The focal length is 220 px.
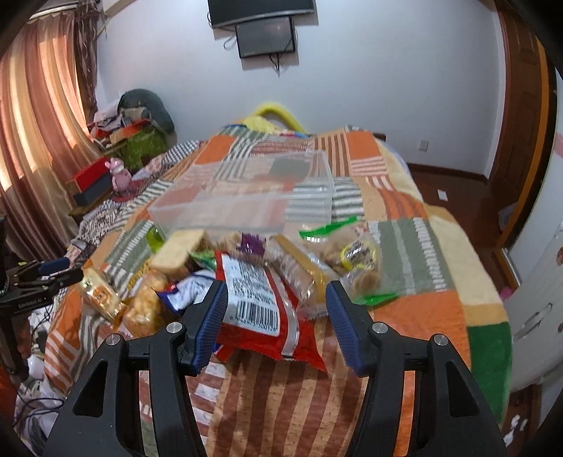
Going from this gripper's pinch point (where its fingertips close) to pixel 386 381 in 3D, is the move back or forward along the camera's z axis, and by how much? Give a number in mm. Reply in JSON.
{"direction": "back", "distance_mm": 82}

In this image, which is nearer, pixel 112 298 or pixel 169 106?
pixel 112 298

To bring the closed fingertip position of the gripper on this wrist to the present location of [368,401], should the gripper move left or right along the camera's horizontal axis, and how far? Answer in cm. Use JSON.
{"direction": "right", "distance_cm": 2.6}

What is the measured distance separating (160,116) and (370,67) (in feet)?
5.53

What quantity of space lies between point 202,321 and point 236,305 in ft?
0.17

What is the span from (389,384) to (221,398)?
0.483 ft

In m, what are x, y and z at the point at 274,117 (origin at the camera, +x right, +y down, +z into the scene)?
(-0.002, -0.875, 1.487)

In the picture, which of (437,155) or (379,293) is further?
(437,155)

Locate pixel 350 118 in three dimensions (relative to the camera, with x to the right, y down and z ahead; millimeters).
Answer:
(566, -869, 1408)

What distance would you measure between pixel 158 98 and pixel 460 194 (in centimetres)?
261.4

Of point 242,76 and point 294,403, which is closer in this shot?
point 294,403

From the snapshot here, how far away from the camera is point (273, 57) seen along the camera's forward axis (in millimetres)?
1162

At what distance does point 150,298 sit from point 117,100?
6.636 ft

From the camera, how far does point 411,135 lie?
1372 millimetres

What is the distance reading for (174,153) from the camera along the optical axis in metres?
1.09

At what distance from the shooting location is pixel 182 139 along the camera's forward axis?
66.60 inches

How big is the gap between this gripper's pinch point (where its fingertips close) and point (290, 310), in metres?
0.03

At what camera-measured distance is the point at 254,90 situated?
4.488 ft

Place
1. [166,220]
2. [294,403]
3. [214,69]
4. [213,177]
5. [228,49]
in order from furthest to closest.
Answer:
1. [214,69]
2. [228,49]
3. [213,177]
4. [166,220]
5. [294,403]

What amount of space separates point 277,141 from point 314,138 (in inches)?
5.55

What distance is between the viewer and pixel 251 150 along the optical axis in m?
0.69

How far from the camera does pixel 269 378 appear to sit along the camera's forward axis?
0.480 feet

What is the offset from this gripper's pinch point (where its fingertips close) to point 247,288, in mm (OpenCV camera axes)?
(-21, 2, 19)

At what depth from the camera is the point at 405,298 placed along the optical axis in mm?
185

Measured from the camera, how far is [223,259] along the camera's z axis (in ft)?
0.59

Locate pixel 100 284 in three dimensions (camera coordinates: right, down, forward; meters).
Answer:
(-0.228, 0.066, 0.210)

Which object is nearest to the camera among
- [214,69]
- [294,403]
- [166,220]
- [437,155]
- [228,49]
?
[294,403]
